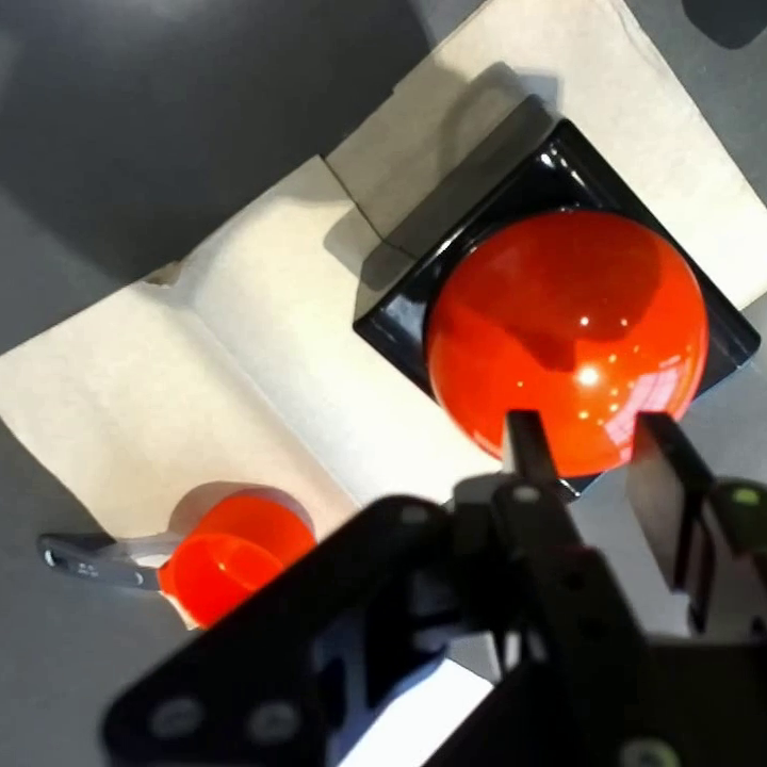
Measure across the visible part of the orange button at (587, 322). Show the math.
Real size ≈ 8.4 cm
Edges: (461, 427), (676, 250)
Size in pixels = √((676 - 461)² + (427 - 250)²) = 278 px
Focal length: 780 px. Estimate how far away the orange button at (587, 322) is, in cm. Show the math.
Distance from the camera = focal length · real size / size in pixels = 780 · 8.4 / 278 = 23.6 cm
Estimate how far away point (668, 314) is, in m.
0.223
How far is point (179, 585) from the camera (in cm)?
35.4
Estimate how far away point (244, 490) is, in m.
0.368
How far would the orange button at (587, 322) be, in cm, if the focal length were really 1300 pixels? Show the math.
Distance from the camera = focal length · real size / size in pixels = 1300 · 8.4 / 278 = 39.3 cm
